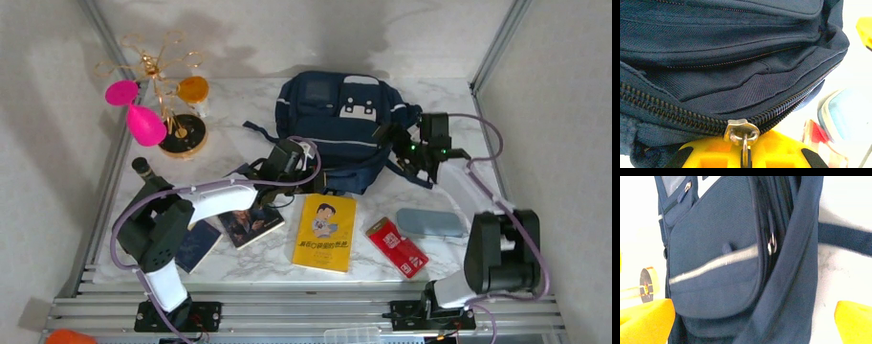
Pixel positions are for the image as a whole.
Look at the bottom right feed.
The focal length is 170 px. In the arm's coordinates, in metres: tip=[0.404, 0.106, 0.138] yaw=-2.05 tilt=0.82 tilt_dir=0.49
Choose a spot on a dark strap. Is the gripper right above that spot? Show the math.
Dark strap: at (795, 269)
Going straight down, the gripper lands at: (828, 276)
Gap right in the image ≈ -0.003 m
Gap up in the image ≈ 0.017 m
Image right, in the arm's axes = (cos(yaw), sin(yaw)) = (cos(-2.05), sin(-2.05)) = (-0.461, -0.887)
Image up, in the arm's axes = (-sin(yaw), cos(yaw)) = (0.887, -0.461)
Move = gap right · image right + gap up · image up = -0.003 · (-0.461, -0.887) + 0.017 · (0.887, -0.461) = (0.016, -0.005) m
Target = tip + move = (0.404, 0.106) + (0.016, -0.005) = (0.420, 0.101) m
Distance to move = √(0.016² + (-0.005)²) = 0.017 m
Lined up (within 0.02 m)? 0.017 < 0.02, so yes
